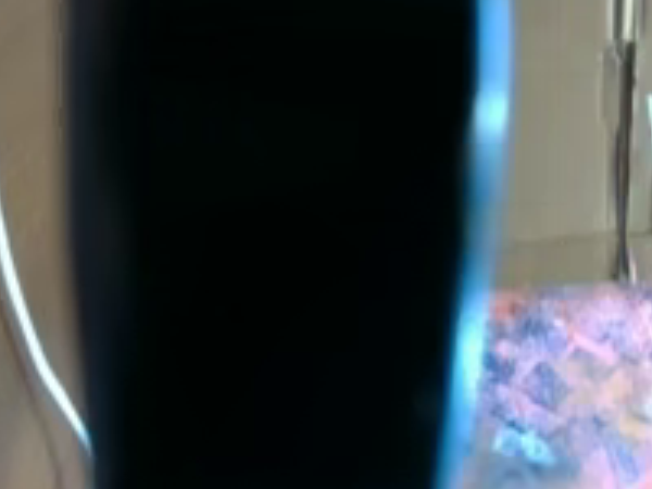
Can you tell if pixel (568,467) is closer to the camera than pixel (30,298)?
Nope.
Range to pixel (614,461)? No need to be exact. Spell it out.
One thousand eighty-four millimetres.
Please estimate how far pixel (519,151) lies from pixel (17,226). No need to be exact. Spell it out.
Four hundred ninety-two millimetres.
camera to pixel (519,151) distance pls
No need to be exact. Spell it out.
Nine hundred fifty-two millimetres.
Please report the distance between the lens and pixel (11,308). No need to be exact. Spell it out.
Five hundred eighty-nine millimetres.
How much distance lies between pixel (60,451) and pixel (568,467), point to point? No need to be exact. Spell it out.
Six hundred eleven millimetres.
